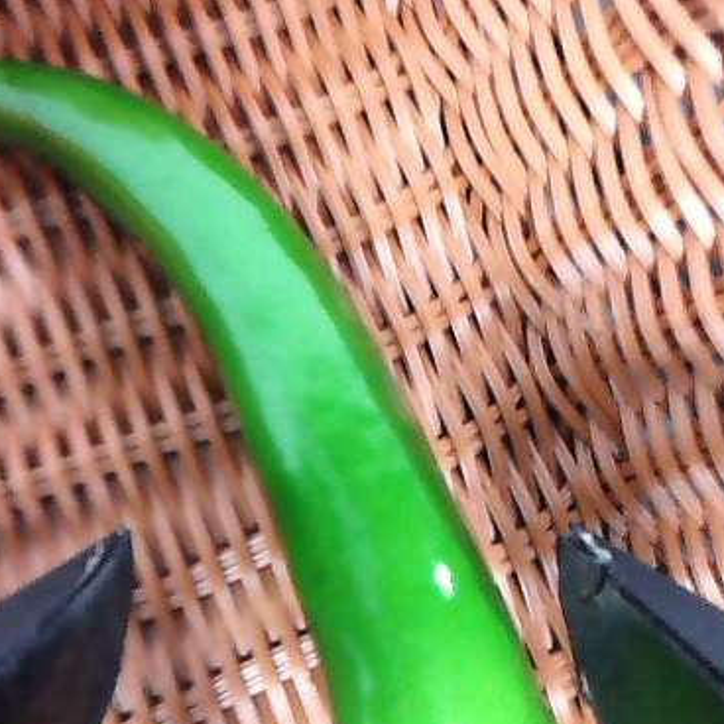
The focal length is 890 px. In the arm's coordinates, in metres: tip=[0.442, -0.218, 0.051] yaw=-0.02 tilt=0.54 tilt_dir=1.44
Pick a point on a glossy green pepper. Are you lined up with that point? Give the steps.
Glossy green pepper: pixel (313, 435)
Going straight down, the gripper lands at: (348, 557)
Gap right in the image ≈ -0.005 m
Gap up in the image ≈ 0.017 m
Image right, in the arm's axes = (cos(yaw), sin(yaw)) = (cos(-0.02), sin(-0.02)) = (1.000, -0.020)
Image up, in the arm's axes = (-sin(yaw), cos(yaw)) = (0.020, 1.000)
Move = gap right × image right + gap up × image up = -0.005 × (1.000, -0.020) + 0.017 × (0.020, 1.000) = (-0.005, 0.017) m
Goal = tip + move = (0.442, -0.218) + (-0.005, 0.017) = (0.437, -0.201) m
Distance to move = √((-0.005)² + 0.017²) = 0.018 m
Lined up (within 0.02 m)? 0.018 < 0.02, so yes
